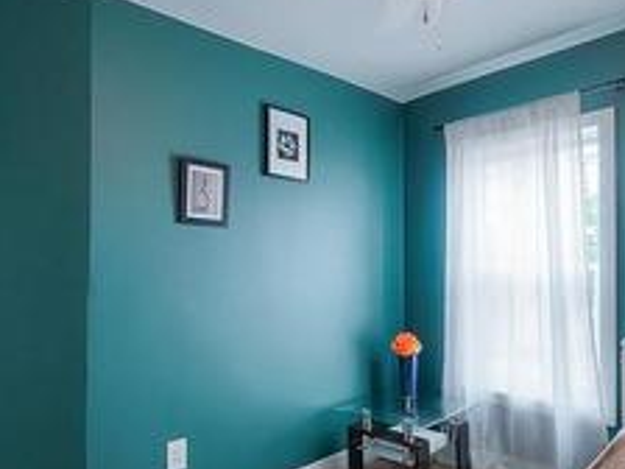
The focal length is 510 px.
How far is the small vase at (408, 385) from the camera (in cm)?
297.7
